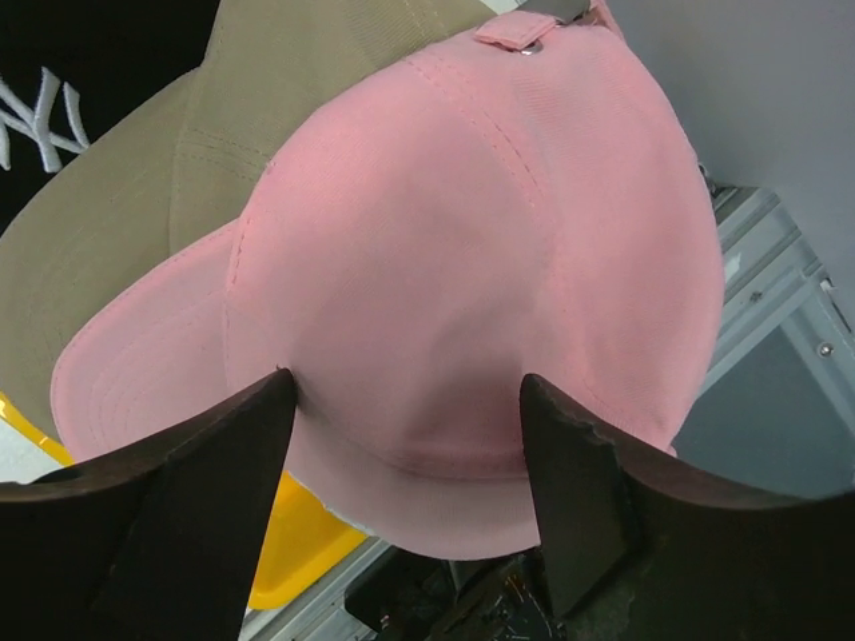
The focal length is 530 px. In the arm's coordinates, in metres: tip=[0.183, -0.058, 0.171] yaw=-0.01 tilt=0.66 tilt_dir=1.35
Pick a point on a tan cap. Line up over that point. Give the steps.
Tan cap: at (177, 170)
Going straight down, the gripper lands at: (405, 386)
Error right in the image: about -0.072 m
Error up in the image: about 0.061 m
Image right, in the arm's axes = (cos(yaw), sin(yaw)) = (cos(-0.01), sin(-0.01)) = (1.000, -0.010)
Image up, in the arm's axes = (-sin(yaw), cos(yaw)) = (0.010, 1.000)
Move = error right * image right + error up * image up = -0.072 * (1.000, -0.010) + 0.061 * (0.010, 1.000) = (-0.071, 0.062) m
Target = tip + move = (0.183, -0.058) + (-0.071, 0.062) = (0.112, 0.004) m
Length of the move = sqrt((-0.071)^2 + 0.062^2) = 0.094 m
Lined up before moving (within 0.02 m)? 0.094 >= 0.02, so no
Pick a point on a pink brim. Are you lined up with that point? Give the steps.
Pink brim: at (140, 370)
Going straight down, the gripper lands at: (405, 386)
Error right in the image: about -0.090 m
Error up in the image: about -0.008 m (as if seen from straight overhead; perspective puts the point's pixel above the landing spot)
Image right, in the arm's axes = (cos(yaw), sin(yaw)) = (cos(-0.01), sin(-0.01)) = (1.000, -0.010)
Image up, in the arm's axes = (-sin(yaw), cos(yaw)) = (0.010, 1.000)
Move = error right * image right + error up * image up = -0.090 * (1.000, -0.010) + (-0.008) * (0.010, 1.000) = (-0.090, -0.007) m
Target = tip + move = (0.183, -0.058) + (-0.090, -0.007) = (0.093, -0.065) m
Length of the move = sqrt((-0.090)^2 + (-0.007)^2) = 0.090 m
Lined up (within 0.02 m)? 0.090 >= 0.02, so no
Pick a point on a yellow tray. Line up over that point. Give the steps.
Yellow tray: at (307, 540)
Going straight down, the gripper lands at: (405, 386)
Error right in the image: about -0.041 m
Error up in the image: about -0.127 m
Image right, in the arm's axes = (cos(yaw), sin(yaw)) = (cos(-0.01), sin(-0.01)) = (1.000, -0.010)
Image up, in the arm's axes = (-sin(yaw), cos(yaw)) = (0.010, 1.000)
Move = error right * image right + error up * image up = -0.041 * (1.000, -0.010) + (-0.127) * (0.010, 1.000) = (-0.042, -0.127) m
Target = tip + move = (0.183, -0.058) + (-0.042, -0.127) = (0.141, -0.185) m
Length of the move = sqrt((-0.042)^2 + (-0.127)^2) = 0.134 m
Lined up before moving (within 0.02 m)? 0.134 >= 0.02, so no
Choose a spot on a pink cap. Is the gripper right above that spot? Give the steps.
Pink cap: at (488, 217)
Going straight down, the gripper lands at: (405, 386)
Error right in the image: about 0.022 m
Error up in the image: about 0.048 m
Image right, in the arm's axes = (cos(yaw), sin(yaw)) = (cos(-0.01), sin(-0.01)) = (1.000, -0.010)
Image up, in the arm's axes = (-sin(yaw), cos(yaw)) = (0.010, 1.000)
Move = error right * image right + error up * image up = 0.022 * (1.000, -0.010) + 0.048 * (0.010, 1.000) = (0.022, 0.048) m
Target = tip + move = (0.183, -0.058) + (0.022, 0.048) = (0.205, -0.010) m
Length of the move = sqrt(0.022^2 + 0.048^2) = 0.053 m
Lined up (within 0.02 m)? 0.053 >= 0.02, so no
